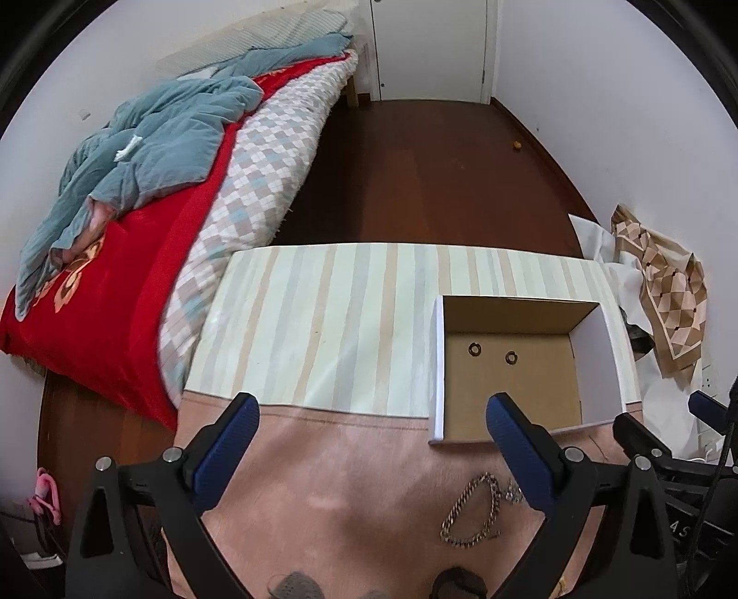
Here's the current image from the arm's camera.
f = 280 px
closer to viewer the spot at pixel (x=382, y=135) vs the striped cloth near (x=332, y=323): The striped cloth near (x=332, y=323)
distance camera to the spot at pixel (x=454, y=247): 35.4 centimetres
spatial distance the spot at pixel (x=382, y=135) to the striped cloth near (x=332, y=323): 149.1 centimetres
estimated depth of the spot at pixel (x=458, y=322): 27.4 centimetres
the pink cloth near (x=332, y=466)/the spot at pixel (x=390, y=347) closer to camera: The pink cloth near (x=332, y=466)
the spot at pixel (x=229, y=151) depth: 48.3 centimetres
the spot at pixel (x=444, y=256) z-depth: 34.8 centimetres
